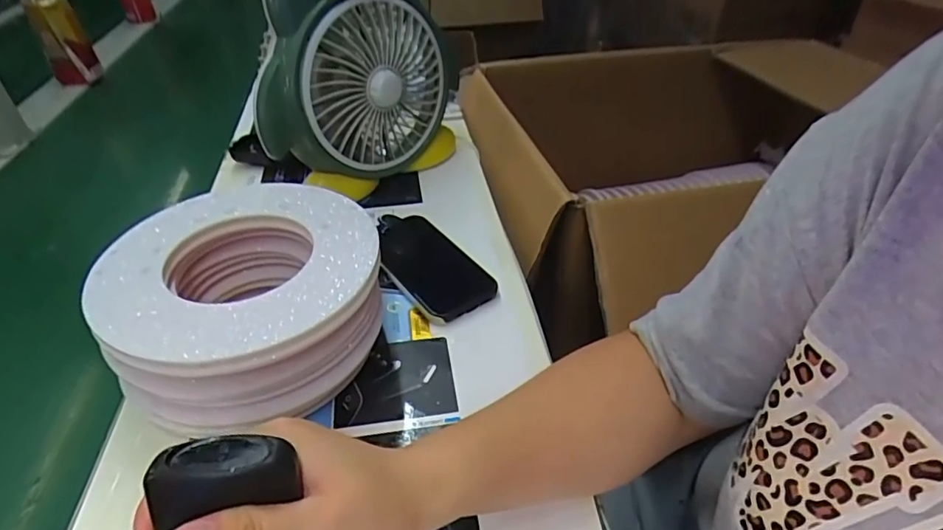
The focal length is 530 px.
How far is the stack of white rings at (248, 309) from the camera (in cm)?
41.7
